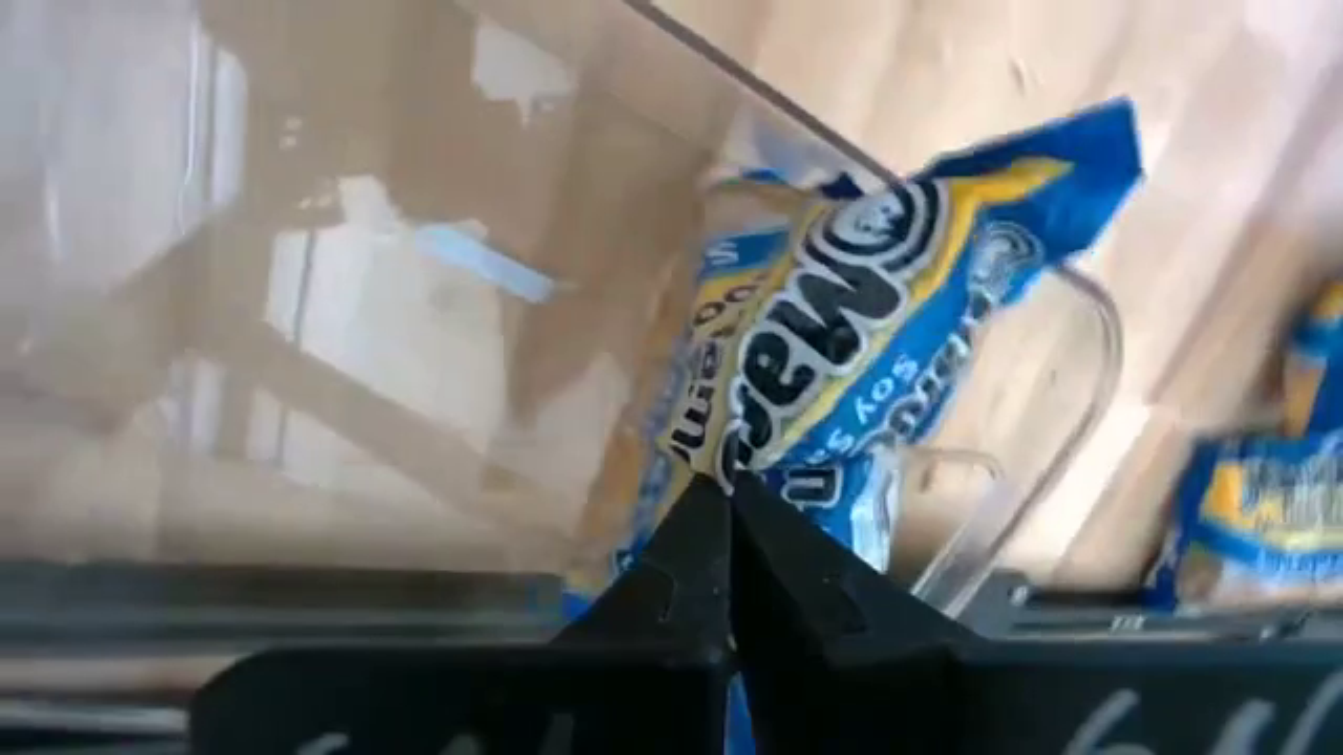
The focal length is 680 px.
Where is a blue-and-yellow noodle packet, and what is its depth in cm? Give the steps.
Location: (1251, 552)
Opposite edges: (1242, 437), (1247, 602)
Apparent size = sqrt((1247 - 1242)**2 + (602 - 437)**2) = 165 px
Actual size ~ 9.4 cm
Depth = focal length * actual size / apparent size = 680 * 9.4 / 165 = 38.7 cm
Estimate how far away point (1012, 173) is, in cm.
11.6
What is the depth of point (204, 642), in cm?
21.0
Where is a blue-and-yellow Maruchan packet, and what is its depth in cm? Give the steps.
Location: (1312, 378)
Opposite edges: (1313, 300), (1313, 430)
Apparent size = 430 - 300 = 130 px
Actual size ~ 6.5 cm
Depth = focal length * actual size / apparent size = 680 * 6.5 / 130 = 34.0 cm
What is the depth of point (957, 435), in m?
0.303
